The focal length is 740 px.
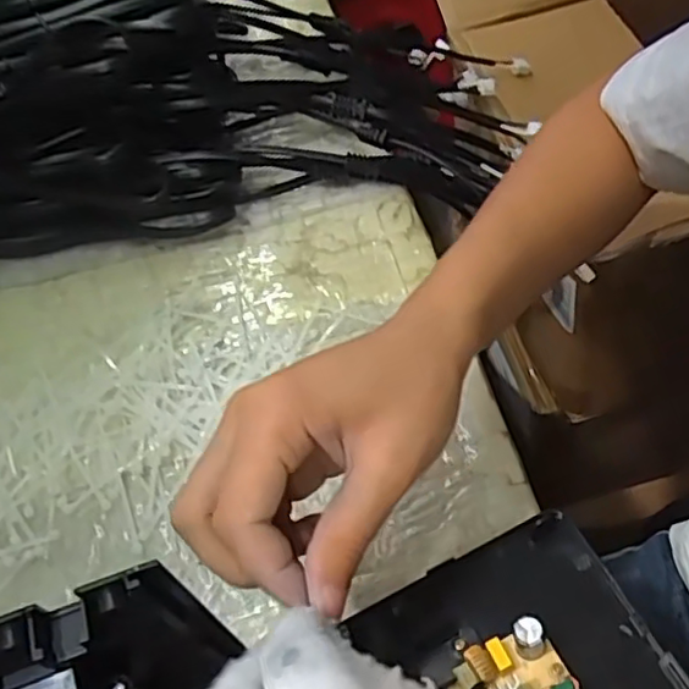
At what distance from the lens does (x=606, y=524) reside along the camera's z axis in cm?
89.2

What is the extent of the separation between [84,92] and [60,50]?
0.078 ft

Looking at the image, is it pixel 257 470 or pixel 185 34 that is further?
pixel 185 34

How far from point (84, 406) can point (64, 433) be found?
1.8 centimetres

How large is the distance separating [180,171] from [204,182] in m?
0.01

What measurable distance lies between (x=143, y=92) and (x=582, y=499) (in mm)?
684

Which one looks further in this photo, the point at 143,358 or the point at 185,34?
the point at 185,34

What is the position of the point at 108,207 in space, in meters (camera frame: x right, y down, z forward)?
(-0.139, -0.080, 0.508)

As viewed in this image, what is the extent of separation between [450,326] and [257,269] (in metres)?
0.21

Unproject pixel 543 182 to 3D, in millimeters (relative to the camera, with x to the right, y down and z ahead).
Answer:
(95, -75, 346)

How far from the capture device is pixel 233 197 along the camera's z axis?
1.704 ft

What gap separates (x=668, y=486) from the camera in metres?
0.89

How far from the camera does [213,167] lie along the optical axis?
19.96 inches

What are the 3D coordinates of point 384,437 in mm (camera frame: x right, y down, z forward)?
(15, 34, 258)

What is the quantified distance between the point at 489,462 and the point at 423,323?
0.11 meters

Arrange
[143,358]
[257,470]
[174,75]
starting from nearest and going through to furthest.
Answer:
[257,470] → [143,358] → [174,75]

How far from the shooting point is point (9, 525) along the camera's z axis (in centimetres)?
39.5

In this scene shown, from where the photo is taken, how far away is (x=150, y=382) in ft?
1.42

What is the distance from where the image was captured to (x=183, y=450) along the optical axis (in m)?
0.41

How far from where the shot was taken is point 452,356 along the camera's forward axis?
285 millimetres

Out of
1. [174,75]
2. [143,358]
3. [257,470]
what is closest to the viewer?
[257,470]

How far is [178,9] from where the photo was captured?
1.656 ft
